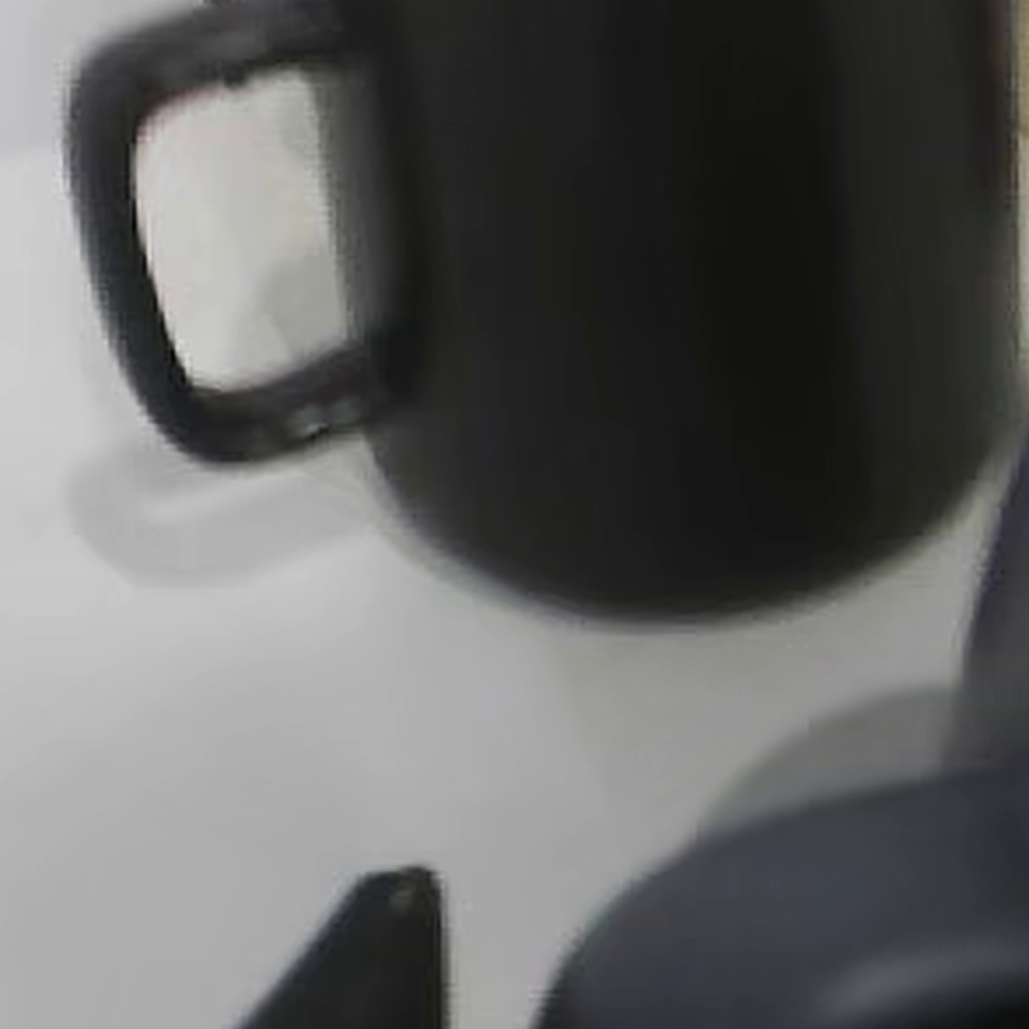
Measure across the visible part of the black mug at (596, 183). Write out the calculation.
Physical span ≈ 10.7 cm
Endpoints: (75, 183), (1013, 183)
Span in pixels = 1013 - 75 = 938 px
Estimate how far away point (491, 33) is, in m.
0.17
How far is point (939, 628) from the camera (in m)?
0.20
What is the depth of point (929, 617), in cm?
20.6
